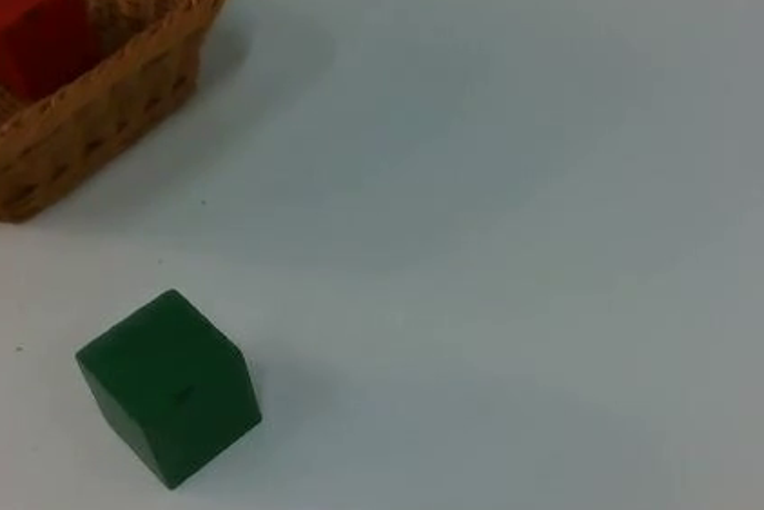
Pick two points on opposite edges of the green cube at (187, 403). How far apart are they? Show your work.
Actual size ≈ 6.7 cm
Edges: (124, 320), (222, 450)
Size in the image = √((222 − 124)² + (450 − 320)²) = 163 px
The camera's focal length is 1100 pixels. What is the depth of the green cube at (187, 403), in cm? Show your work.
Distance = focal length × actual size ÷ size in the image = 1100 × 6.7 ÷ 163 = 45.2 cm
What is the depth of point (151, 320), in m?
0.444
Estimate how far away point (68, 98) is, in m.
0.511
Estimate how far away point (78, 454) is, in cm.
46.4
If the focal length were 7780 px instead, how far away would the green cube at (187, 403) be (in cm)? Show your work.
Distance = focal length × actual size ÷ size in the image = 7780 × 6.7 ÷ 163 = 319.8 cm
